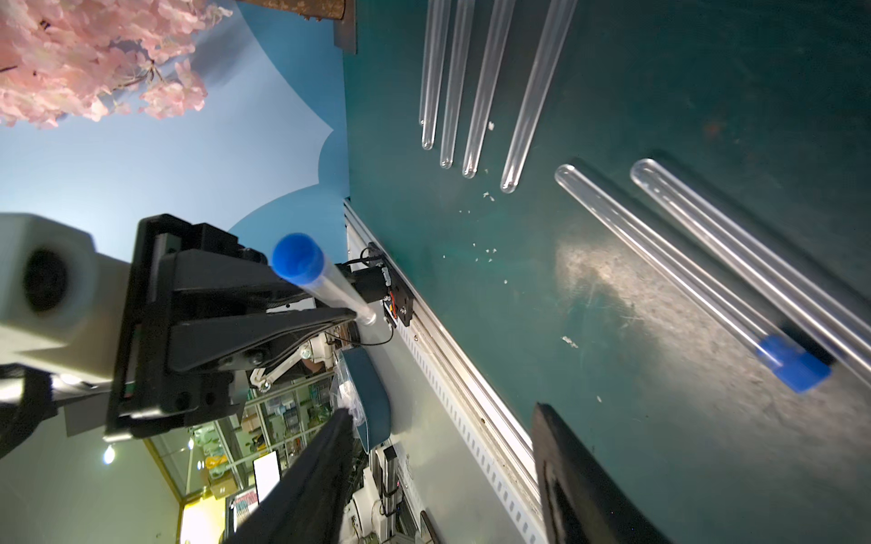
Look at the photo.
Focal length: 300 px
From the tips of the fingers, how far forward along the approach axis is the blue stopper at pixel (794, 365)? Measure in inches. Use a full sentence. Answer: The approach-axis offset between the TCP and the blue stopper at pixel (794, 365) is 1.5 inches.
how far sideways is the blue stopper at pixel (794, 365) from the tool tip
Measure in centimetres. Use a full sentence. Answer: The off-center distance of the blue stopper at pixel (794, 365) from the gripper centerline is 15.8 centimetres to the right.
